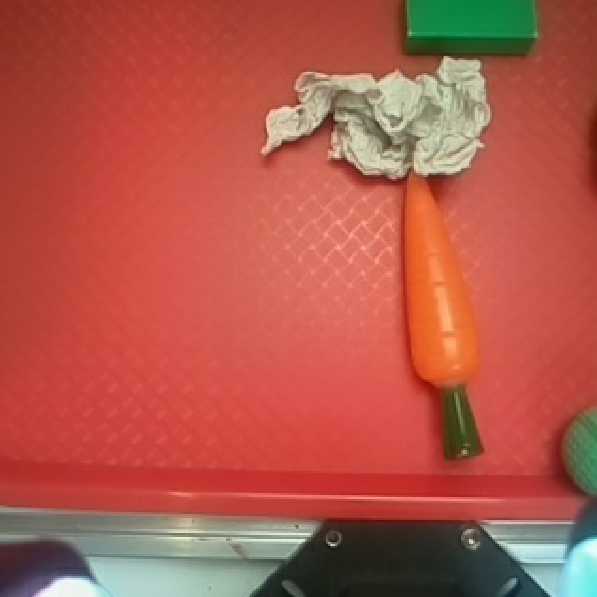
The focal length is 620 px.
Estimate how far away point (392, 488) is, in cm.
27.5
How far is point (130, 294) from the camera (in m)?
0.29
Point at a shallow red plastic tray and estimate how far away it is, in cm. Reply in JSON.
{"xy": [149, 375], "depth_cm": 28.5}
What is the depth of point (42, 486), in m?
0.27
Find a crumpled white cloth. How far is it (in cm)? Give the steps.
Pixel: (387, 119)
Opposite edges: (266, 134), (489, 113)
Size in the image = sqrt((489 - 266)^2 + (134 - 113)^2) = 224 px
True size: about 10.2 cm
Distance from the camera = focal length * true size / size in the image = 620 * 10.2 / 224 = 28.2 cm
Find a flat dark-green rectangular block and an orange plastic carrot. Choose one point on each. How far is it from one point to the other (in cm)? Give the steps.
Flat dark-green rectangular block: at (469, 16), depth: about 28.4 cm
Orange plastic carrot: at (439, 302), depth: about 26.8 cm
Offset in the image plane: about 13.7 cm
Depth offset = 28.4 - 26.8 = 1.6 cm
Straight-line distance = sqrt(offset in the image plane^2 + depth offset^2) = sqrt(13.7^2 + 1.6^2) = 13.8 cm
